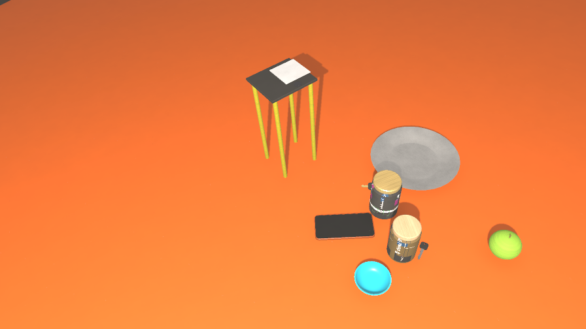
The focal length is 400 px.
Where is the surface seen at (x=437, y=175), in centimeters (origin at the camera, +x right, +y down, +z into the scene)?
(42.7, 3.4, 117.7)

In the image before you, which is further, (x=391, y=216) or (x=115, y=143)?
(x=115, y=143)

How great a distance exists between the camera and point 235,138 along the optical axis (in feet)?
4.47

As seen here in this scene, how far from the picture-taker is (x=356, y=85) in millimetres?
1502

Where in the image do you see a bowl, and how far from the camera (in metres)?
(373, 278), 0.987 metres

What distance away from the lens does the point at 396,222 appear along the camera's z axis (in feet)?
3.12

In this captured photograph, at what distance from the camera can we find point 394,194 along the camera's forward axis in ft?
3.34

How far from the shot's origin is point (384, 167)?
1.21 meters

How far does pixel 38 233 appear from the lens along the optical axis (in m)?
1.16

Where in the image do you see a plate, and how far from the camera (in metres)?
(416, 157), 1.236 metres

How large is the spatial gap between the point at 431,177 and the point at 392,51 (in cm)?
67.3

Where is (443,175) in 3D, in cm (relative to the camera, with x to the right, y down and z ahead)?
(44.1, 3.3, 117.0)

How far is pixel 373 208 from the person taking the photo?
1087 mm

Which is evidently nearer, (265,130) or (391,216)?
(391,216)

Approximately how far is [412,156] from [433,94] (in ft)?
1.08

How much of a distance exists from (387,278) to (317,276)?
172 millimetres

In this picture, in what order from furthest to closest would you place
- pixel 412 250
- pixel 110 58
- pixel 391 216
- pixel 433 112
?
pixel 110 58 → pixel 433 112 → pixel 391 216 → pixel 412 250

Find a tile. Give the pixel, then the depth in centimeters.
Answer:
(290, 71), 106.1 centimeters

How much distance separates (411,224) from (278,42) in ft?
3.62

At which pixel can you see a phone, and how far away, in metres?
(344, 226), 1.086 metres

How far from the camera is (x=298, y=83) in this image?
40.33 inches
